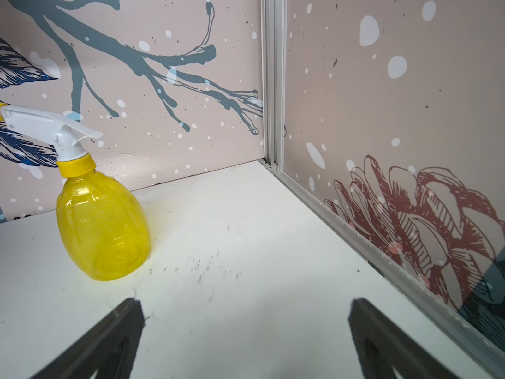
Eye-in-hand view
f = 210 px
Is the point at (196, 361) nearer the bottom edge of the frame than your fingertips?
Yes.
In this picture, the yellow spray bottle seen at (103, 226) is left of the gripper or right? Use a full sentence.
Relative to the gripper, the yellow spray bottle seen at (103, 226) is on the left.
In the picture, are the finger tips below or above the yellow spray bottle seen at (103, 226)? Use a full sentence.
In the picture, the finger tips are below the yellow spray bottle seen at (103, 226).
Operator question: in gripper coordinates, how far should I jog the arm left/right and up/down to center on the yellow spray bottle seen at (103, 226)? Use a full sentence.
Move the gripper 15.8 cm to the left and 5.1 cm down.
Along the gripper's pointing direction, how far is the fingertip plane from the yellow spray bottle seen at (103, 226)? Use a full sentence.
Along where the gripper points, the separation between its tips and the yellow spray bottle seen at (103, 226) is 12.6 cm.
